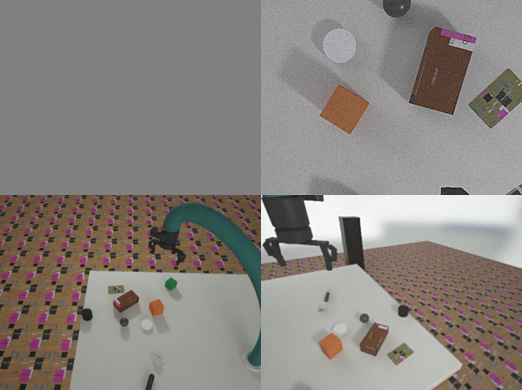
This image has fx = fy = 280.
what depth is the box at 442,70 at
Report lengths in mm.
=> The depth is 427 mm.
Tell me how far into the scene the ball at 397,2 sits, measured from the camera. Report lengths in mm.
=> About 416 mm from the camera.
From this vantage point, how far off is the cube at 344,109? Report lengths in mm.
=> 402 mm, roughly.
Estimate the distance between the camera and the card at 500,98. Report lengths in mm.
=> 478 mm from the camera.
What's the as-the-crow-flies distance from the box at 442,70 to the ball at 397,2? Report lengths in mm.
=> About 119 mm, straight-line.
What's the as-the-crow-flies distance from the cap at 339,45 to the card at 500,98? Report lengths in mm.
=> About 269 mm.
So how far is the cube at 344,109 from the spot at 371,151? Report lengths in mm.
=> It's about 99 mm.
How far away from the viewer does the spot at 338,12 sit? Report lengths in mm.
=> 449 mm, roughly.
